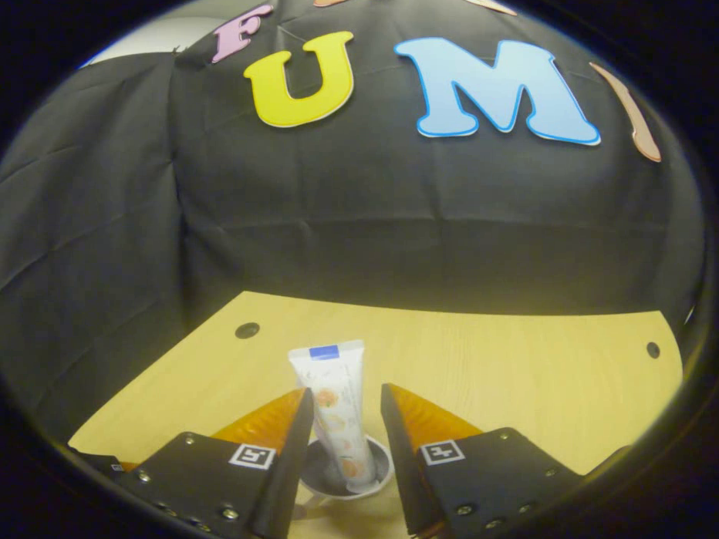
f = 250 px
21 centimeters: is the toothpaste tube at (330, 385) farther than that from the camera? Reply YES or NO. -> NO
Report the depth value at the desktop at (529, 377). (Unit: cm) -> 26.2 centimeters
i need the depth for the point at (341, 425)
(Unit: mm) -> 125 millimeters
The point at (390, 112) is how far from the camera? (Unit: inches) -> 15.9 inches
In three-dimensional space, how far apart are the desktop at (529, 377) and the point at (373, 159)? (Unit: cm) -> 52.4 centimeters
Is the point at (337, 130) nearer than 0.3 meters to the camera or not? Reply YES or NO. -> NO
